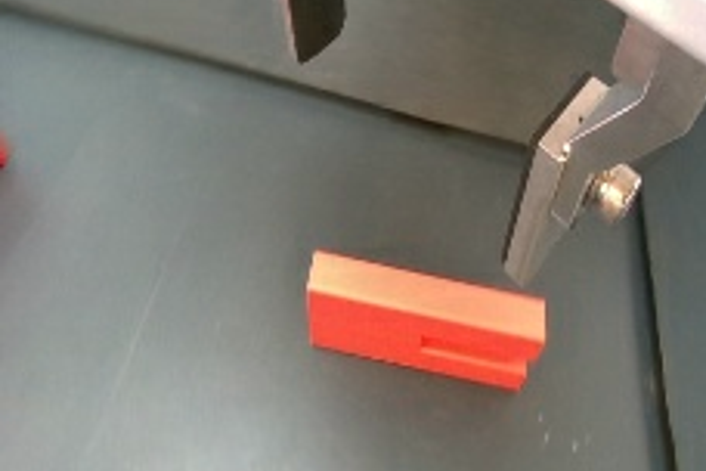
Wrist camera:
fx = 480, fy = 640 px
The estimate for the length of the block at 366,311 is 9.9 cm.
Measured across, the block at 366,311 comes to 3.8 cm.
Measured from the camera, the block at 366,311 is 20.4 cm away.
